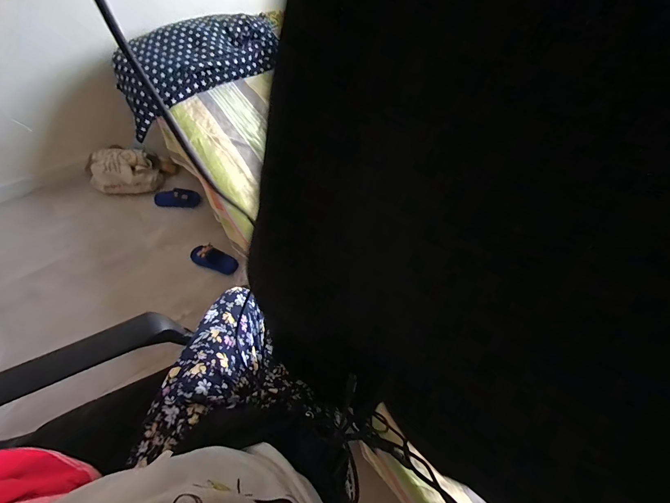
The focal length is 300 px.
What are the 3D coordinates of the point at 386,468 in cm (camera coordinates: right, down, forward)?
(11.3, 50.2, 68.5)

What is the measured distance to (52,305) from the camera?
1127mm

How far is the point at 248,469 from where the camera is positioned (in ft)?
1.145

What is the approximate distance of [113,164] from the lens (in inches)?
52.24

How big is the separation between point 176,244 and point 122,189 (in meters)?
0.392

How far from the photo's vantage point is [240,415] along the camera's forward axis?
1.662 feet

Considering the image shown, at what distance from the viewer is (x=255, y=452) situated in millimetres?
390

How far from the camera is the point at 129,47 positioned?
16.8 centimetres

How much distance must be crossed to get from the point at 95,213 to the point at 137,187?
214 mm

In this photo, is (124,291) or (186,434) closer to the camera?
(186,434)

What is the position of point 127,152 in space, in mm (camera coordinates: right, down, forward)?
(-946, -447, 1328)

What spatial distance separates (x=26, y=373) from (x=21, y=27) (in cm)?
90.9

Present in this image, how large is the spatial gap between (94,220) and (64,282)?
288 millimetres

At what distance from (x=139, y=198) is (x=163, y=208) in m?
0.127

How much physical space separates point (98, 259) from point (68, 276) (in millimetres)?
133

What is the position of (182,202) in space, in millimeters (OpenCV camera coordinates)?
(-715, -226, 1364)

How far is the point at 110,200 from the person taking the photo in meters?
1.360

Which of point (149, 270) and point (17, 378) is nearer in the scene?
point (17, 378)

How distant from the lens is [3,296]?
1.056m

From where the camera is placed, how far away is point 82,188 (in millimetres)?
1354

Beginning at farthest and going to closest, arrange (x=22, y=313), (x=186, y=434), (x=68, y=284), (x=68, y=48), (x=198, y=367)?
(x=68, y=284), (x=22, y=313), (x=68, y=48), (x=198, y=367), (x=186, y=434)

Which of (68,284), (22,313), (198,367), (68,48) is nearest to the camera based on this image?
(198,367)
